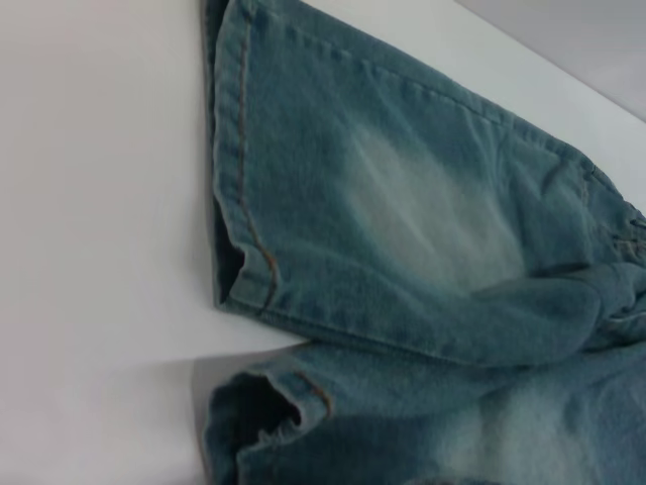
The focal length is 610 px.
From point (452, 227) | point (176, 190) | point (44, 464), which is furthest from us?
point (452, 227)

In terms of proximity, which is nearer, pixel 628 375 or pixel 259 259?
pixel 259 259

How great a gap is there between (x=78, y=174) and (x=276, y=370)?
0.330ft

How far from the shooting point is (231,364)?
0.239 m

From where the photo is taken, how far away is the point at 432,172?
1.301 feet

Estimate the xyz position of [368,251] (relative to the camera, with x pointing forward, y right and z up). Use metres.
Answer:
(0.322, 0.028, -0.003)

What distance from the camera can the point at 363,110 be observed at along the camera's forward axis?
1.203 ft

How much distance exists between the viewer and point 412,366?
29.3cm

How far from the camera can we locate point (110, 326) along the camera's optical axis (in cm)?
21.2

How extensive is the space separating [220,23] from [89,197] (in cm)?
12.9

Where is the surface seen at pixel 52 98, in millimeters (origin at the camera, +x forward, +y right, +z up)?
(229, -97, 54)

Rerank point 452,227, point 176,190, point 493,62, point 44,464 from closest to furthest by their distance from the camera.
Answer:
point 44,464, point 176,190, point 452,227, point 493,62

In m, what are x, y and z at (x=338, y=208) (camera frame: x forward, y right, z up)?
(0.317, 0.011, 0.019)

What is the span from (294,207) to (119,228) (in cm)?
9.1

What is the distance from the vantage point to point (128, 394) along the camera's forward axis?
0.680 feet

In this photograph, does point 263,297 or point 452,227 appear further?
point 452,227

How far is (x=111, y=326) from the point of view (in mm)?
212

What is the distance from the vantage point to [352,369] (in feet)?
0.874

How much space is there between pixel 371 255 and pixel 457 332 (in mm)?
59

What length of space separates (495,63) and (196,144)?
14.23 inches

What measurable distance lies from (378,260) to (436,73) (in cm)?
18.3

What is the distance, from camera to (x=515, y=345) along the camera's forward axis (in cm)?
32.7

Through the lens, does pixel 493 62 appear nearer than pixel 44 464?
No
